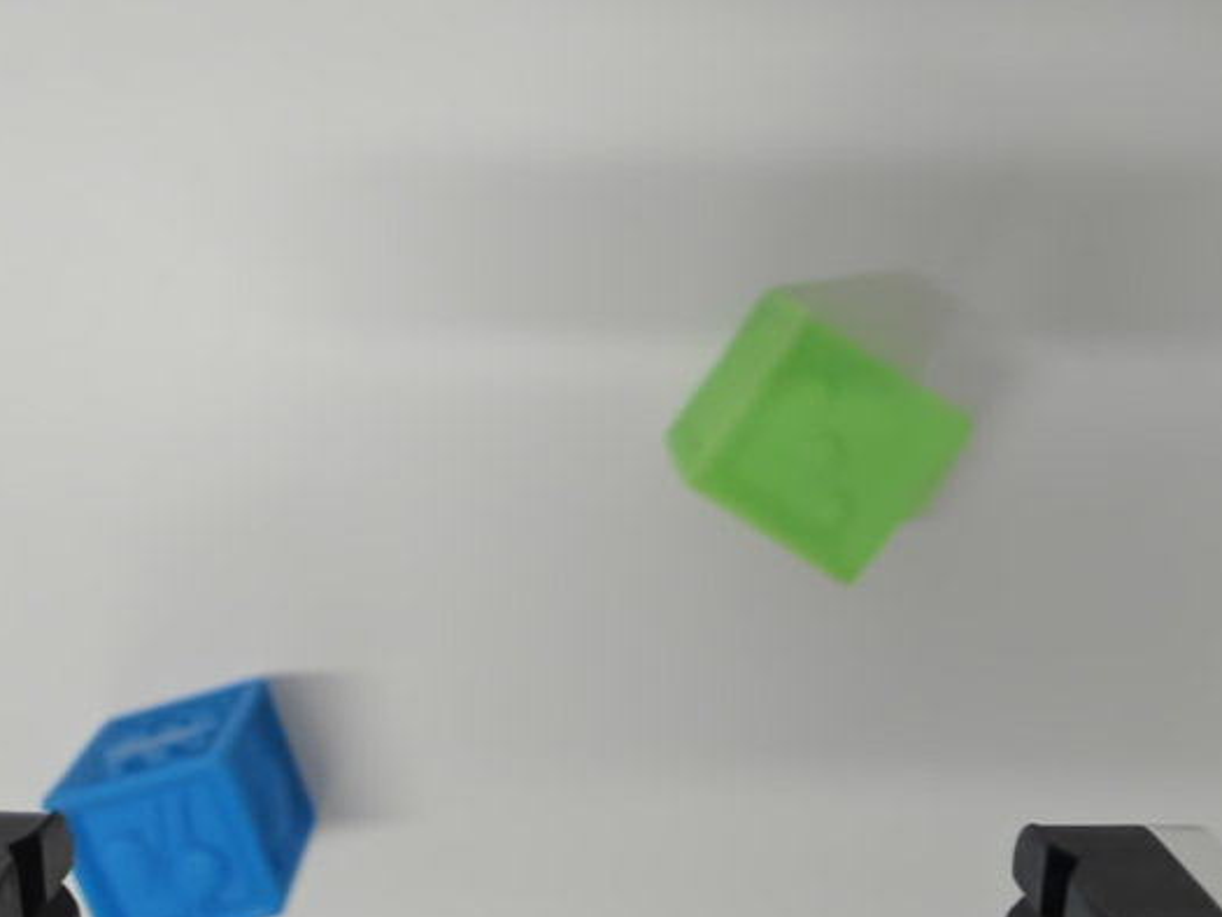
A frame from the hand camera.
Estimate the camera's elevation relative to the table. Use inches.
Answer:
About 13.9 in
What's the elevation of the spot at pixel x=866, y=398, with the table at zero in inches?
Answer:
About 2.1 in
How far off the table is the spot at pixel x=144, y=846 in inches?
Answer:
About 2.0 in
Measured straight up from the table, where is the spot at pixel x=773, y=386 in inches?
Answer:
About 2.1 in
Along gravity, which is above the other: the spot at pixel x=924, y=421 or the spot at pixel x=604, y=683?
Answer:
The spot at pixel x=924, y=421
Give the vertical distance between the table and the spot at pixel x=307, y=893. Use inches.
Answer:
About 0.0 in
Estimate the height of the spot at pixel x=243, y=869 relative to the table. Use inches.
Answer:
About 2.0 in
